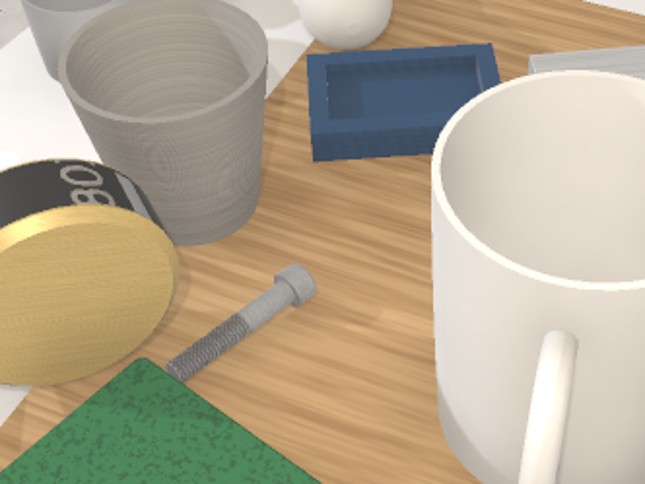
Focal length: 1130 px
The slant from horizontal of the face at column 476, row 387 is 88 degrees.
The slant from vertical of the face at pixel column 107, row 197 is 53 degrees.
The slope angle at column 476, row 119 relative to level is 89 degrees.
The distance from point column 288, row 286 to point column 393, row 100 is 5 in.
